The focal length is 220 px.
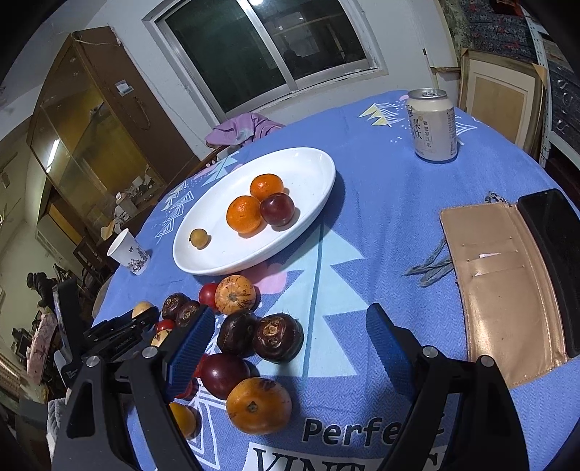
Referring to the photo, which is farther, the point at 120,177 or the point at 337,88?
the point at 120,177

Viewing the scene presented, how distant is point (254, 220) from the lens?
0.264m

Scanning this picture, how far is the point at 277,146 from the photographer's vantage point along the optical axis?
0.471 metres

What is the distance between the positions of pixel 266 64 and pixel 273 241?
1.439m

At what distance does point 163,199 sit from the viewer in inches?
26.11

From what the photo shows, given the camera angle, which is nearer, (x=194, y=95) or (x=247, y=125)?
(x=247, y=125)

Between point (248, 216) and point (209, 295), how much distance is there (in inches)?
4.05

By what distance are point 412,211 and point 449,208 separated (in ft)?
0.131

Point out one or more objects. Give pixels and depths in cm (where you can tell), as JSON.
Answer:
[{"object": "can", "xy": [433, 125], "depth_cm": 19.5}, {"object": "tan wallet", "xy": [508, 290]}]

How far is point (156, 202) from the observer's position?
103.4 centimetres

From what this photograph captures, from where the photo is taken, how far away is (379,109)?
0.392 meters

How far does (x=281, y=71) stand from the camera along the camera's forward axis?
1.068 metres

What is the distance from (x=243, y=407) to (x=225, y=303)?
0.101 metres

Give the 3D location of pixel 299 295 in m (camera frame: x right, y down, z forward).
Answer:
(0.007, 0.044, 0.201)

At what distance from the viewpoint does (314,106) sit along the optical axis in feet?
3.774

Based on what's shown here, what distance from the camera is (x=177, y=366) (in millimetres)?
69

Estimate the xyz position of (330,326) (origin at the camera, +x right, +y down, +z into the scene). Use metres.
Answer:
(0.031, 0.062, 0.167)

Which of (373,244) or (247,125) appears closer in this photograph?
(373,244)
